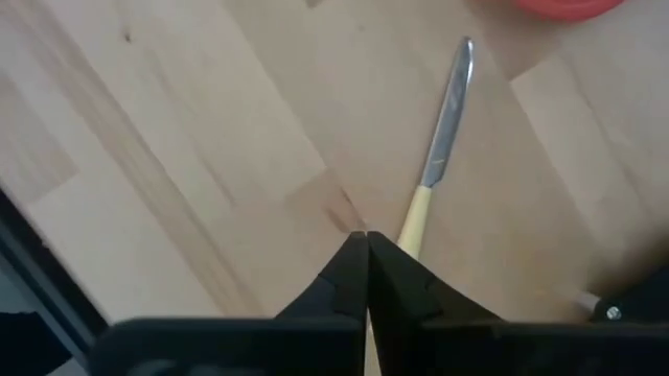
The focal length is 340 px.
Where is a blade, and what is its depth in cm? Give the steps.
Location: (463, 63)
Edge pixels: (430, 186), (470, 40)
Span in the image = √((470 - 430)² + (186 - 40)²) = 151 px
Real span ≈ 10.4 cm
Distance from the camera = focal length · real span / span in the image = 340 · 10.4 / 151 = 23.4 cm
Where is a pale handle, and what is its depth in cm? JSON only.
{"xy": [410, 240], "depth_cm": 24.3}
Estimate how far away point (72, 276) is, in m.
0.233
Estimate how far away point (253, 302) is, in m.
0.242
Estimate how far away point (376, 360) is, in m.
0.252
